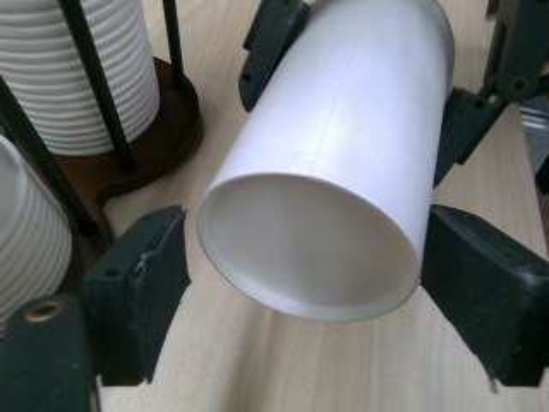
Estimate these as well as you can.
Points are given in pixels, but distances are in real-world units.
[INFO] straight-line distance the spot at pixel (210, 227) to the spot at pixel (199, 333): 83 millimetres
[INFO] straight-line distance the spot at pixel (119, 256) to the spot at pixel (242, 26): 259 millimetres
[INFO] straight-line distance the spot at pixel (337, 215) to the spot at pixel (417, 337): 116 millimetres
[INFO] proximity winner the spot at pixel (337, 215) vs the spot at pixel (417, 337): the spot at pixel (337, 215)
[INFO] depth reading for the spot at pixel (242, 26): 284 millimetres
